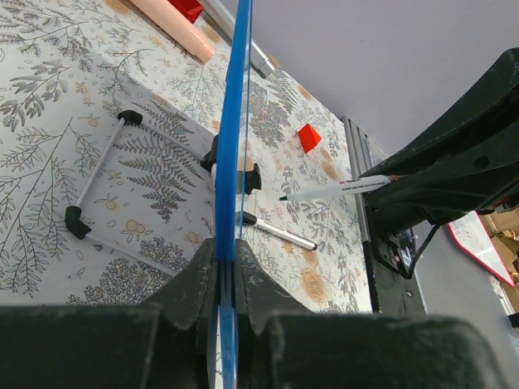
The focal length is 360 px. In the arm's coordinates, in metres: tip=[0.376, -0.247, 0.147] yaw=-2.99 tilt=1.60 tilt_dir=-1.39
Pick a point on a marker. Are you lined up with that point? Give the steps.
Marker: pixel (359, 186)
Going straight down, the gripper lands at: (104, 345)
Gap right in the picture ≈ 0.108 m
Gap up in the picture ≈ 0.092 m
Picture right, in the arm's axes = (cos(yaw), sin(yaw)) = (cos(-2.99), sin(-2.99)) = (-0.989, -0.151)
Picture up, in the arm's axes = (-sin(yaw), cos(yaw)) = (0.151, -0.989)
Move = gap right × picture right + gap up × picture up = 0.108 × (-0.989, -0.151) + 0.092 × (0.151, -0.989) = (-0.093, -0.107) m
Goal = tip + move = (0.376, -0.247) + (-0.093, -0.107) = (0.283, -0.354) m
Length of the move = √((-0.093)² + (-0.107)²) = 0.142 m
Lined up (within 0.02 m)? 0.142 ≥ 0.02, so no
